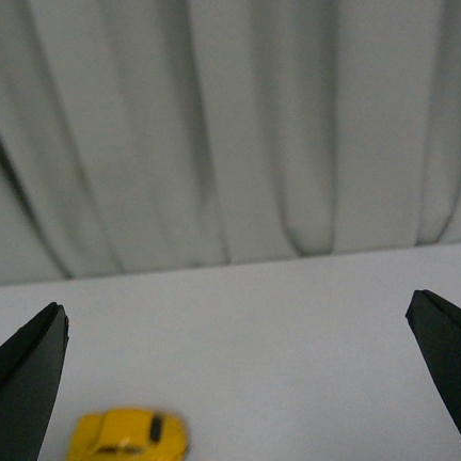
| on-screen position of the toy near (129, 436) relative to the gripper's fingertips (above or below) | Below. |
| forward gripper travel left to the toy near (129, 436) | 13cm. |
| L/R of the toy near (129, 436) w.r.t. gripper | Left. |
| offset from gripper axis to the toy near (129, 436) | 5cm to the left / 26cm down. |
